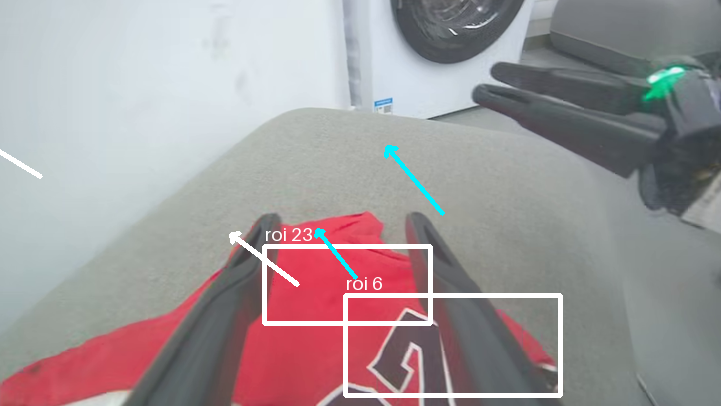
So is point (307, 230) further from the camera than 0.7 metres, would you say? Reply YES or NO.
NO

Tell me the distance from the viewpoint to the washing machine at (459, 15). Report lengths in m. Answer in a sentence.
It's 0.962 metres away.

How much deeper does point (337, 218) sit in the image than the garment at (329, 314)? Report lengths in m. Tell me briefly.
0.081 metres farther.

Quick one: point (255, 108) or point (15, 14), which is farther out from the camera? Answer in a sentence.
Point (255, 108) is more distant.

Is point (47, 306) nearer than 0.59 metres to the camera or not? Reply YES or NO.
YES

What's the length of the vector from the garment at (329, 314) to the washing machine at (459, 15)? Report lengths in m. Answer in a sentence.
It's about 1.023 metres.

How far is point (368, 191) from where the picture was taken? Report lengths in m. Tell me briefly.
Around 0.370 metres.

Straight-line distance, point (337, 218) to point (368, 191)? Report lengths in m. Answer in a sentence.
They're about 0.061 metres apart.

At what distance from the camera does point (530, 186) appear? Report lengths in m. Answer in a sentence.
I'd say 0.382 metres.

